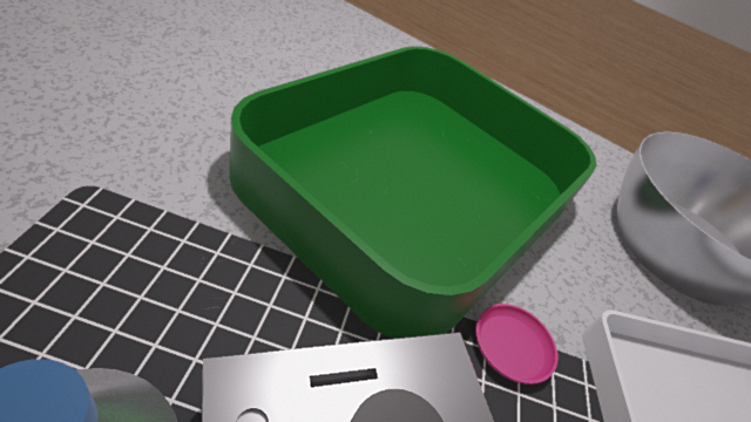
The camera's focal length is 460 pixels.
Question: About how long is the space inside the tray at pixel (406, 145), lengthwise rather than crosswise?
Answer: 0.299 metres

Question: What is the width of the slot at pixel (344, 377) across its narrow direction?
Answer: 0.007 metres

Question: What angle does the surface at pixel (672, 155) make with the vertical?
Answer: 14°

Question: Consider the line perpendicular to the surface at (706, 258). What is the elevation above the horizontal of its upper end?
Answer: 11°

